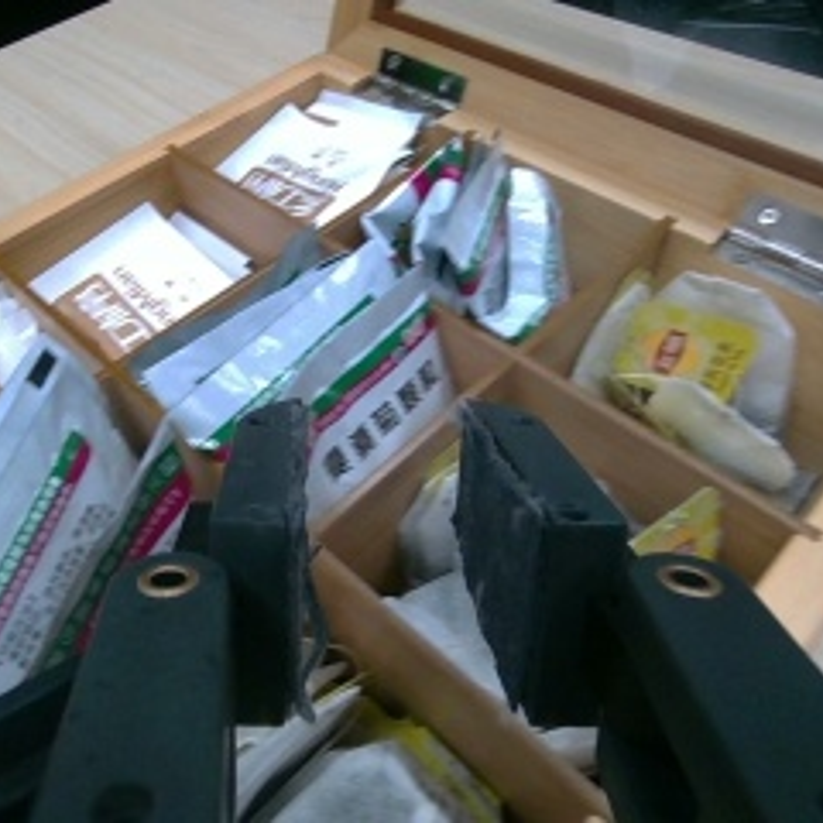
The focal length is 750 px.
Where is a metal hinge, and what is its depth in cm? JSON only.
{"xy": [786, 245], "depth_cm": 19.6}
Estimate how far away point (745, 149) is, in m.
0.200
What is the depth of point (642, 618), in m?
0.065
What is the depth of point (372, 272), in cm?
18.5
